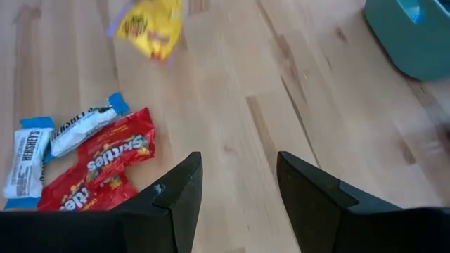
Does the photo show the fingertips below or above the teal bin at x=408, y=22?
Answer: Below
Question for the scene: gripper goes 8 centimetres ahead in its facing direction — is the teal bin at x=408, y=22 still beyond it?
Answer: Yes
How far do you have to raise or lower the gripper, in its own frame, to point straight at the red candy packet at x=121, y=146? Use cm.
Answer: Down: 3.8 centimetres
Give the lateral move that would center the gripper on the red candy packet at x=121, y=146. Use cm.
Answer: Left: 10.7 centimetres
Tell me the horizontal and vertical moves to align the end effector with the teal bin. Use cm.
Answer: Right: 15.1 centimetres, then up: 7.1 centimetres
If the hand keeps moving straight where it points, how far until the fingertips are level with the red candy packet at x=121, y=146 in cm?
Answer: Approx. 9.8 centimetres
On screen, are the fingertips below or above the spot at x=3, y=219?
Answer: Above
